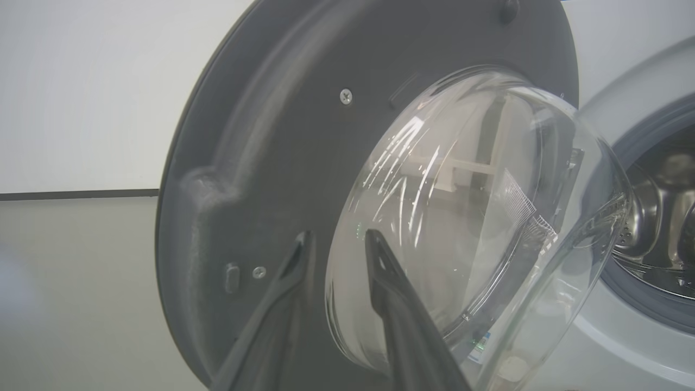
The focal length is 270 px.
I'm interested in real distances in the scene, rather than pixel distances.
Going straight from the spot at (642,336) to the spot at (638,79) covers 38.3 cm.
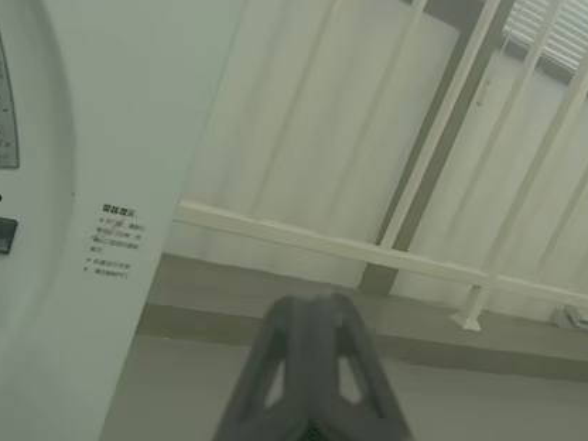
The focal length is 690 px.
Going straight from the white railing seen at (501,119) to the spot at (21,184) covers 150.3 cm.
